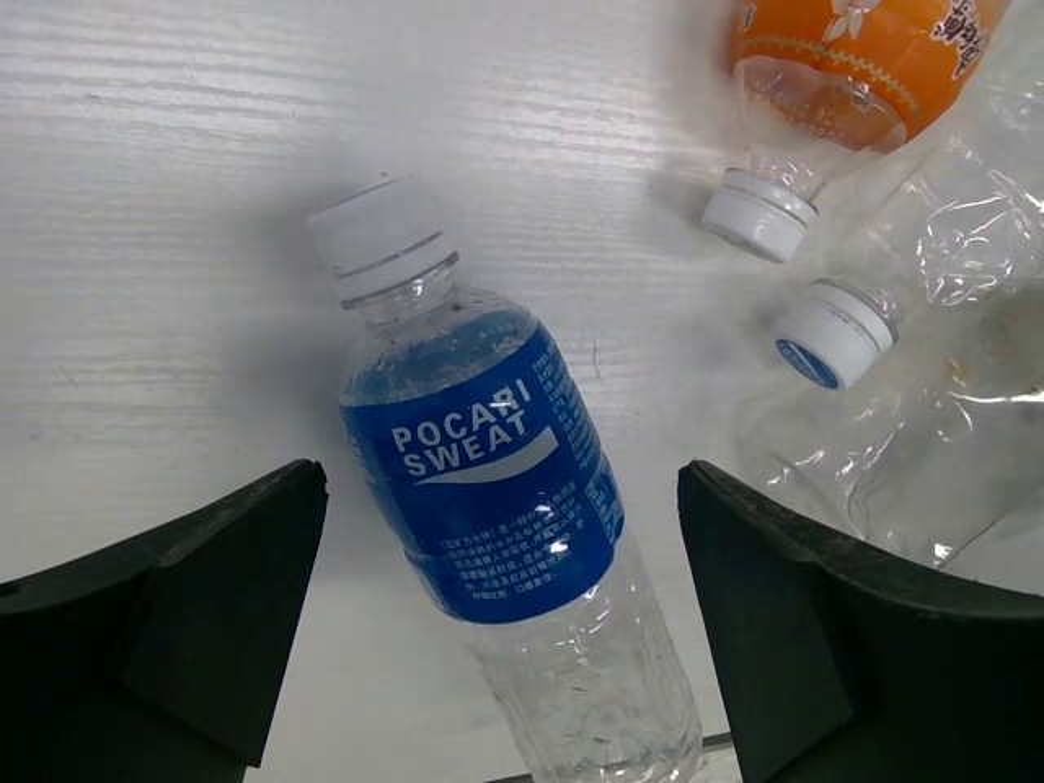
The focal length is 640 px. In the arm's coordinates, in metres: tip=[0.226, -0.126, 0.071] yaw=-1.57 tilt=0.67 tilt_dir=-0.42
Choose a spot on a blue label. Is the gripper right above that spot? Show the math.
Blue label: at (486, 468)
Spot straight below the gripper: (500, 469)
Error right in the picture ≈ -0.003 m
Error up in the picture ≈ 0.001 m
Picture right, in the arm's axes = (cos(yaw), sin(yaw)) = (cos(-1.57), sin(-1.57)) = (0.001, -1.000)
Picture up, in the arm's axes = (-sin(yaw), cos(yaw)) = (1.000, 0.001)
Move = error right × picture right + error up × picture up = -0.003 × (0.001, -1.000) + 0.001 × (1.000, 0.001) = (0.001, 0.003) m
Target = tip + move = (0.226, -0.126) + (0.001, 0.003) = (0.227, -0.123) m
Distance to move = √(0.001² + 0.003²) = 0.003 m
Lined up (within 0.02 m)? 0.003 < 0.02, so yes
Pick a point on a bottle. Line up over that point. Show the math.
Bottle: at (468, 424)
Spot straight below the gripper: (500, 469)
Error right in the picture ≈ -0.007 m
Error up in the picture ≈ 0.012 m
Picture right, in the arm's axes = (cos(yaw), sin(yaw)) = (cos(-1.57), sin(-1.57)) = (0.001, -1.000)
Picture up, in the arm's axes = (-sin(yaw), cos(yaw)) = (1.000, 0.001)
Move = error right × picture right + error up × picture up = -0.007 × (0.001, -1.000) + 0.012 × (1.000, 0.001) = (0.012, 0.007) m
Target = tip + move = (0.226, -0.126) + (0.012, 0.007) = (0.238, -0.119) m
Distance to move = √(0.012² + 0.007²) = 0.014 m
Lined up before moving (within 0.02 m)? 0.014 < 0.02, so yes
